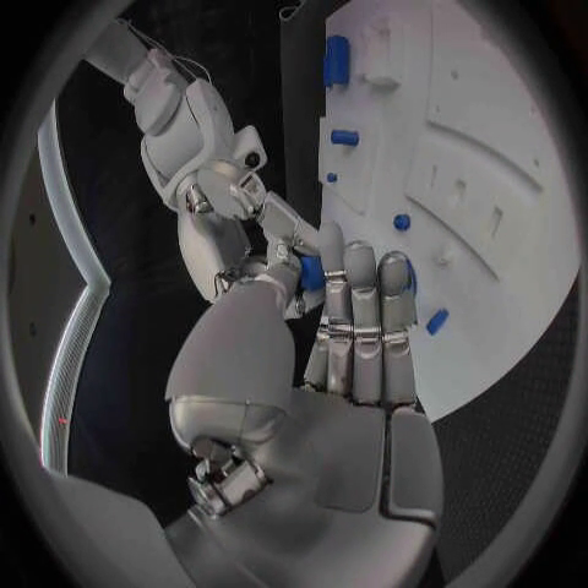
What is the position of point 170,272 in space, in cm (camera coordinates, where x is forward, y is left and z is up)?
(120.3, 108.1, 14.9)

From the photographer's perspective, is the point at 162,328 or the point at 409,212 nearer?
the point at 409,212

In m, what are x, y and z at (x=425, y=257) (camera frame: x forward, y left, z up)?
(0.140, -0.131, 0.030)

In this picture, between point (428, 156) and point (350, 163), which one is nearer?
point (428, 156)

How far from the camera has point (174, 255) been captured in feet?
4.460

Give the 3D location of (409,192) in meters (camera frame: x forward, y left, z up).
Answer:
(0.136, -0.114, 0.082)

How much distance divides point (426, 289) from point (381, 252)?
0.079 meters

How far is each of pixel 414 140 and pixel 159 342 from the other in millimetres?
1231

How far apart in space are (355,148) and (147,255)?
1873 millimetres

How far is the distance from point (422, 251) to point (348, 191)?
134 mm

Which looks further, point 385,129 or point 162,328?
point 162,328

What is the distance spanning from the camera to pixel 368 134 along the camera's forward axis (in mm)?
158

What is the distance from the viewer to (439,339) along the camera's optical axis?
140 millimetres

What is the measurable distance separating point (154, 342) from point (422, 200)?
1254mm

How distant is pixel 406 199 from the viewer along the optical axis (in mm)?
146

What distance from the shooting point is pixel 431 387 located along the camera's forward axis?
152 mm

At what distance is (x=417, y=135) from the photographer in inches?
4.25

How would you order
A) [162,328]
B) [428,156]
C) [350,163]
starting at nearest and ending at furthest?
[428,156], [350,163], [162,328]

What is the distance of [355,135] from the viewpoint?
6.66 inches

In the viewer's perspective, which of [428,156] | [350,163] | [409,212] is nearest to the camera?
[428,156]

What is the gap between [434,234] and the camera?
0.407 ft

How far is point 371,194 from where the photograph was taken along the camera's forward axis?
19.6 cm

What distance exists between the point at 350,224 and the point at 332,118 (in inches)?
5.79
